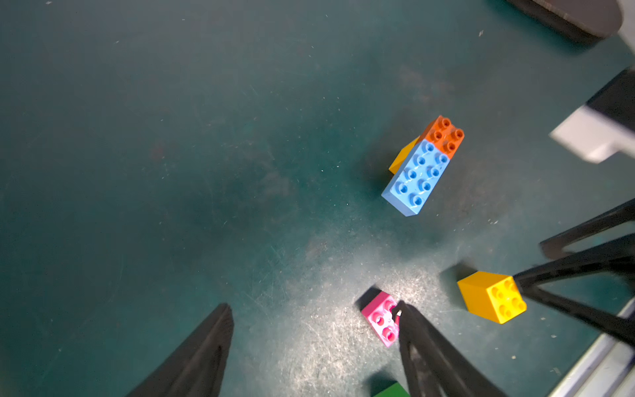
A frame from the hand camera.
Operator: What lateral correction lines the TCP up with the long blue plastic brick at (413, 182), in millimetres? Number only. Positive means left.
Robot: -87
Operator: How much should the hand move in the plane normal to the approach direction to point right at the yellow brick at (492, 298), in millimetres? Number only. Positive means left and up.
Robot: (-168, -89)
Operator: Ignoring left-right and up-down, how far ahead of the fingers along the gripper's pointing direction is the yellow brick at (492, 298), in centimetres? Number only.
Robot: 8.3
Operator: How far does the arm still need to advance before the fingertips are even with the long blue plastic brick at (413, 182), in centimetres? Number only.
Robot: 11.6
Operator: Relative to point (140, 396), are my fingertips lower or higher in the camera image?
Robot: higher
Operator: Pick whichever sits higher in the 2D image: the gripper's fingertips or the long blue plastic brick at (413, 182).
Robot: the long blue plastic brick at (413, 182)
